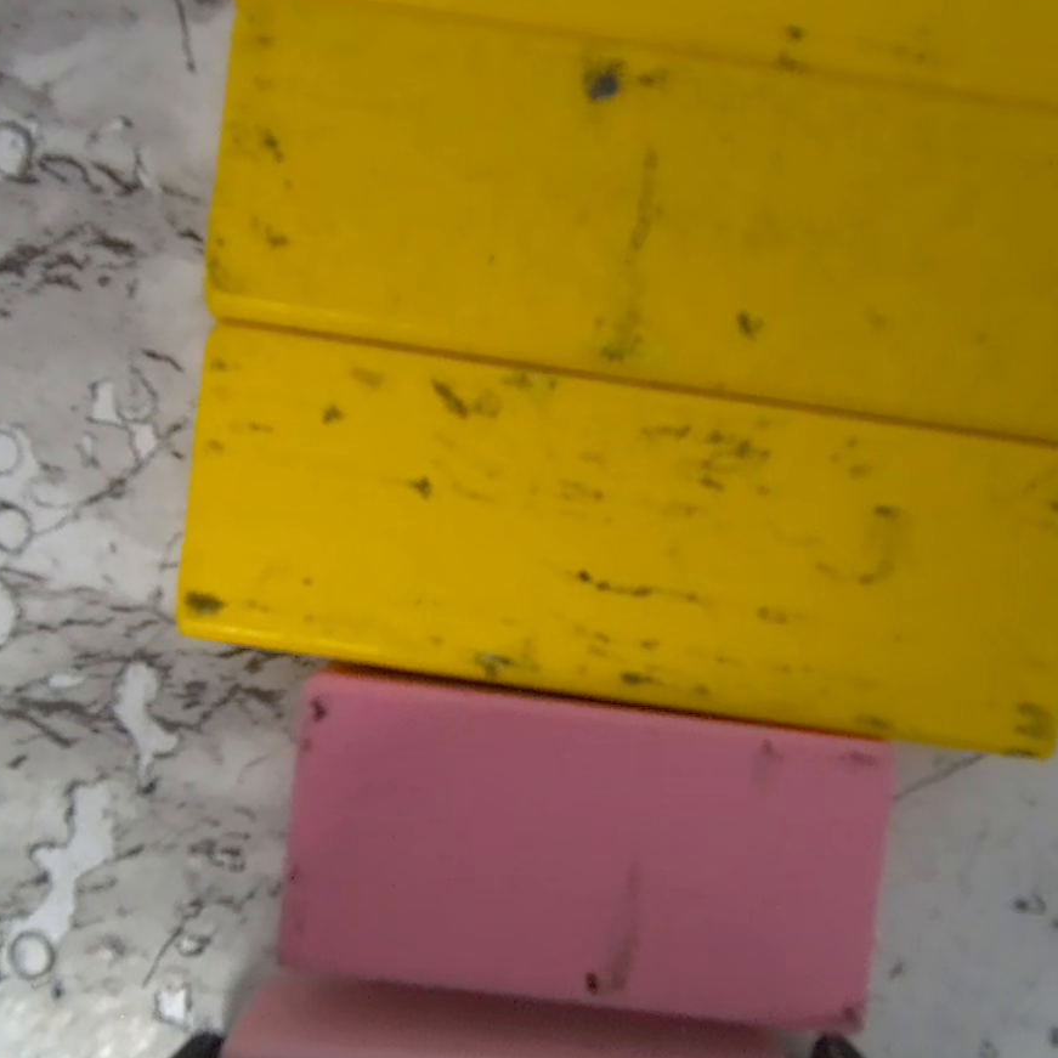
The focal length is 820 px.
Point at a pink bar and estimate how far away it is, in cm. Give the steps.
Location: (586, 849)
Edges: (291, 815), (877, 895)
Span in pixels = sqrt((877 - 291)^2 + (895 - 815)^2) = 591 px
True span: about 5.9 cm
Depth = focal length * true span / span in pixels = 820 * 5.9 / 591 = 8.2 cm
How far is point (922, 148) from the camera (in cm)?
7.9
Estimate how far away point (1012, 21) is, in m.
0.079
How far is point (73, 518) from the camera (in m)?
0.095
